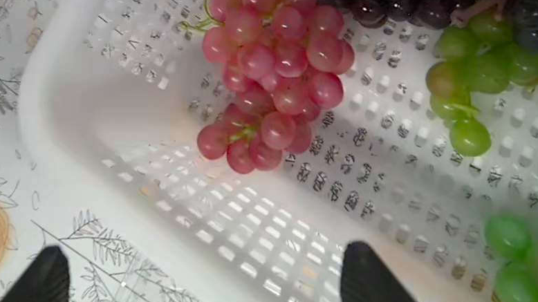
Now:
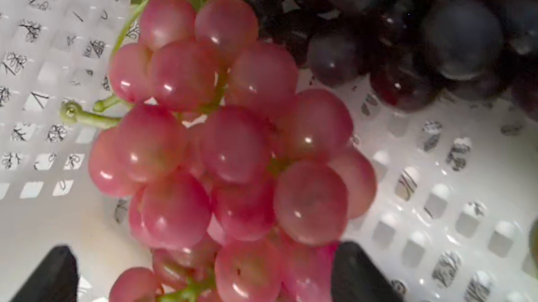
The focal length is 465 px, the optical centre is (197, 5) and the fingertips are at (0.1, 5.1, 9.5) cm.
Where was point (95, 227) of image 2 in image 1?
[179, 111]
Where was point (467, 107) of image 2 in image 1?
[397, 36]
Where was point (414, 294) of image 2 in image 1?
[372, 132]
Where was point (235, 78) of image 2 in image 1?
out of view
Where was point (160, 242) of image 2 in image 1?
[252, 72]
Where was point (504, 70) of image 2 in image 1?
[413, 0]
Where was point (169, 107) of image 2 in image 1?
[254, 9]
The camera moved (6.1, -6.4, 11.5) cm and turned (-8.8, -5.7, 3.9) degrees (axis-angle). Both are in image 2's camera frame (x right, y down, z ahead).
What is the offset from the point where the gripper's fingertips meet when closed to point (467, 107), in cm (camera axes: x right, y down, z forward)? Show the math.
Match in image 1: (397, 36)
Lens distortion: small
Without the rotation = (397, 36) rotated by (8.8, 5.7, -3.9) degrees = (455, -52)
Shift in y = -52 - 107 = -159 px
Pixels from centre = -52 - 5 = -57 px
Depth = (focal length · move down - pixels from centre · move ahead) / shift = (465 · (-6.4) - (-57) · 11.5) / (-159) = (-2976 - (-655.5)) / (-159) = -2320.5 / (-159) = 14.6 cm
Right of the camera ≈ 8.5 cm
Down from the camera ≈ 3.0 cm
Offset = (right, down, depth) - fingertips = (8.5, 3.0, 14.6) - (0.1, 5.1, 9.5) = (8.4, -2.1, 5.1) cm
Would the fingertips close on that exact spot? no
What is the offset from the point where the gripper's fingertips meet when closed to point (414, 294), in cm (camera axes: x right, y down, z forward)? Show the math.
Match in image 1: (372, 132)
Lens distortion: small
Without the rotation = (372, 132) rotated by (8.8, 5.7, -3.9) degrees = (427, 48)
Shift in y = 48 - 294 = -246 px
Pixels from centre = 48 - 5 = 43 px
Depth = (focal length · move down - pixels from centre · move ahead) / shift = (465 · (-6.4) - 43 · 11.5) / (-246) = (-2976 - 494.5) / (-246) = -3470.5 / (-246) = 14.1 cm
Right of the camera ≈ 6.6 cm
Down from the camera ≈ 8.2 cm
Offset = (right, down, depth) - fingertips = (6.6, 8.2, 14.1) - (0.1, 5.1, 9.5) = (6.5, 3.1, 4.6) cm
Would the fingertips close on that exact spot? no
